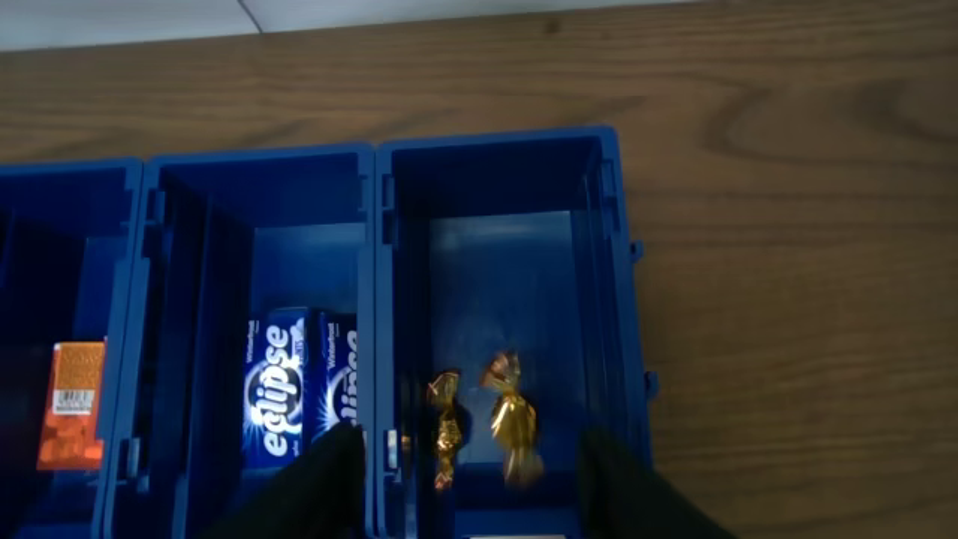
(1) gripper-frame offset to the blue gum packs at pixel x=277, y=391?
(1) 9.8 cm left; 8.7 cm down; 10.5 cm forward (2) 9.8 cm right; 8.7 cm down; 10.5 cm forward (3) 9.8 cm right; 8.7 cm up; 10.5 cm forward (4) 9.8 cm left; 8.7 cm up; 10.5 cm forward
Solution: 1
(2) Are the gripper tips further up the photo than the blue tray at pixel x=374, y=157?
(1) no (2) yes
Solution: 1
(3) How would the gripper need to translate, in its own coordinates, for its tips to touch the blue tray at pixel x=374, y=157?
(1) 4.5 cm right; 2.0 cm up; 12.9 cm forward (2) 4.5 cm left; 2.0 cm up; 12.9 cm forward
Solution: 2
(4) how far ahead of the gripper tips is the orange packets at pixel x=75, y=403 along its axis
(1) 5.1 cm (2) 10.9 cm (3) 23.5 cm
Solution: 2
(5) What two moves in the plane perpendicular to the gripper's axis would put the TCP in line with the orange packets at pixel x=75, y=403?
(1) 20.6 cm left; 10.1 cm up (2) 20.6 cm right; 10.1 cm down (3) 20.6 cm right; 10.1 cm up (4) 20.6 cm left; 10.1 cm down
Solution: 4
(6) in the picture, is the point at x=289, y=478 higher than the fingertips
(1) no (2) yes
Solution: 1
